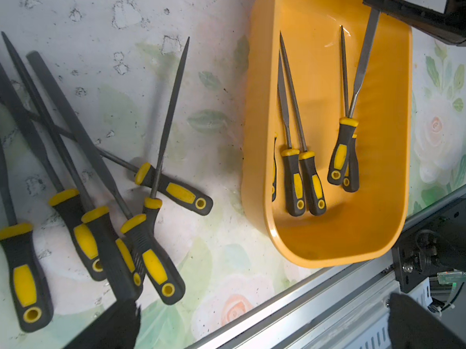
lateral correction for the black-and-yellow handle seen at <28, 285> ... Left
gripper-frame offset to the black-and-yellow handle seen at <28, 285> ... 13.9 cm to the left, then 5.1 cm down, then 4.2 cm forward
